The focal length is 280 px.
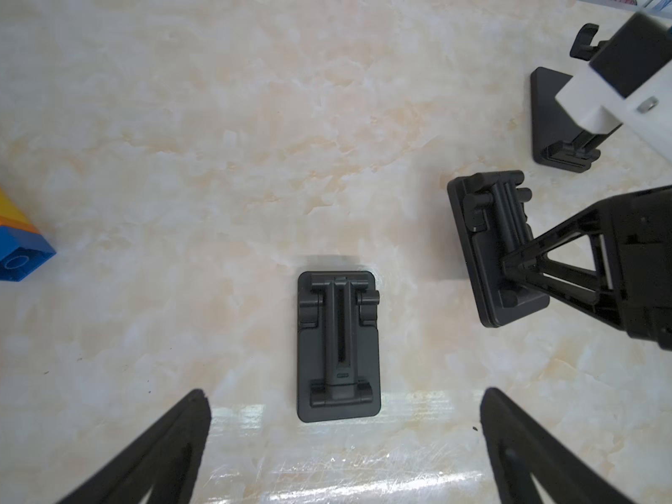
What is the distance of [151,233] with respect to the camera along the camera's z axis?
9.68 inches

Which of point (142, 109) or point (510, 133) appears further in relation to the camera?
point (510, 133)

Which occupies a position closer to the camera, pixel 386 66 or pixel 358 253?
pixel 358 253

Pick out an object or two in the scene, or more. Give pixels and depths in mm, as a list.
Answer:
- folded stand [337,346]: 228 mm

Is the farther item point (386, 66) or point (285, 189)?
point (386, 66)

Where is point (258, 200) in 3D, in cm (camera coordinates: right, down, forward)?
(-7.1, -4.5, 26.2)

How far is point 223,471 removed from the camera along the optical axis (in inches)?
8.92

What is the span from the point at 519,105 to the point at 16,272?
50.0cm

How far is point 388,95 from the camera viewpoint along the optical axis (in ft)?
0.975

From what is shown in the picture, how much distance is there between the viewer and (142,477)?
6.9 centimetres

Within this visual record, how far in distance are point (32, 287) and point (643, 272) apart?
0.385 meters

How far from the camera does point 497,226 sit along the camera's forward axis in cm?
21.8

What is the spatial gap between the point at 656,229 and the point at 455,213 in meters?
0.122

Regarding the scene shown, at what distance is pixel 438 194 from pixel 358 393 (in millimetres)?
194

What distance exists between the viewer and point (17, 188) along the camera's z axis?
238 millimetres

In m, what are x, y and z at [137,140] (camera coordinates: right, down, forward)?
(-0.175, -0.093, 0.256)

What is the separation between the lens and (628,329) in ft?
0.414

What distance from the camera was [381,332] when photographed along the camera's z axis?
25.9 cm
